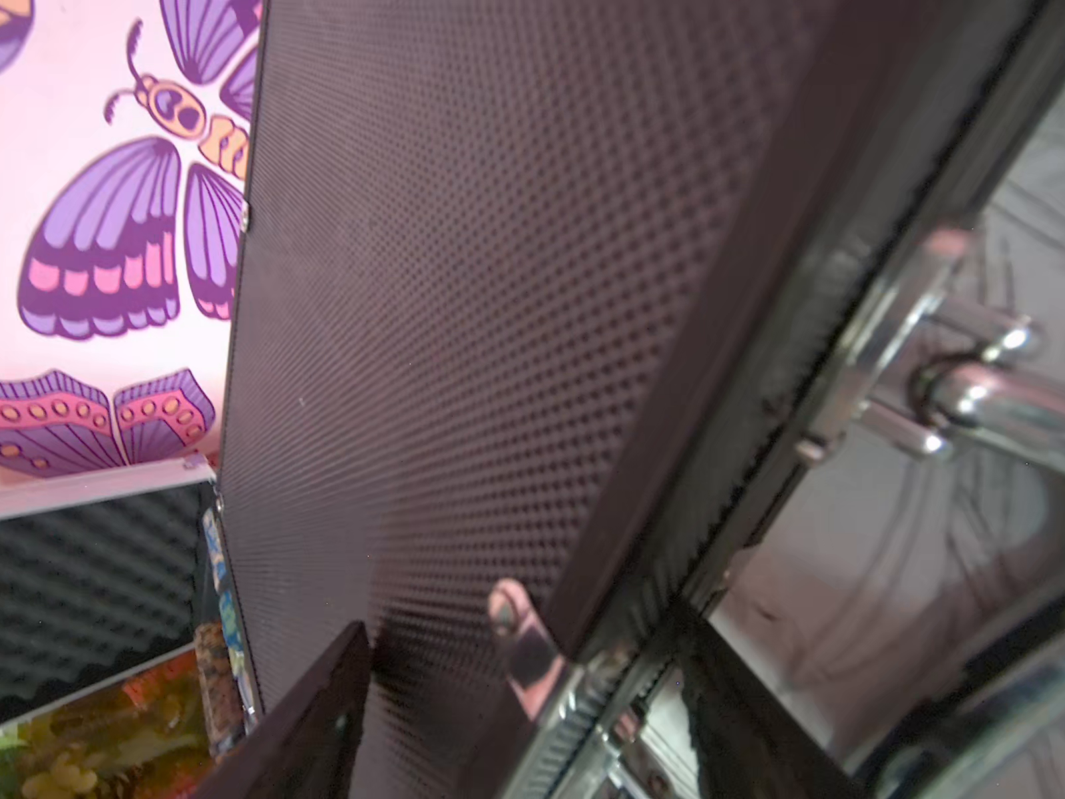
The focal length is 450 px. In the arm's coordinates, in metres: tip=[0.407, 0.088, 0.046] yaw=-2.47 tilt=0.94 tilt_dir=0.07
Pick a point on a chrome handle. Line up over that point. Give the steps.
Chrome handle: at (1032, 670)
Going straight down, the gripper lands at: (528, 647)
Offset right in the image ≈ 0.071 m
Offset up in the image ≈ 0.012 m (as if seen from straight overhead; perspective puts the point's pixel below the landing spot)
Image right, in the arm's axes = (cos(yaw), sin(yaw)) = (cos(-2.47), sin(-2.47)) = (-0.783, -0.622)
Image up, in the arm's axes = (-sin(yaw), cos(yaw)) = (0.622, -0.783)
Move = offset right · image right + offset up · image up = 0.071 · (-0.783, -0.622) + 0.012 · (0.622, -0.783) = (-0.048, -0.054) m
Target = tip + move = (0.407, 0.088) + (-0.048, -0.054) = (0.359, 0.034) m
Length of the move = √((-0.048)² + (-0.054)²) = 0.072 m
Already lined up (within 0.02 m)? 0.072 ≥ 0.02, so no
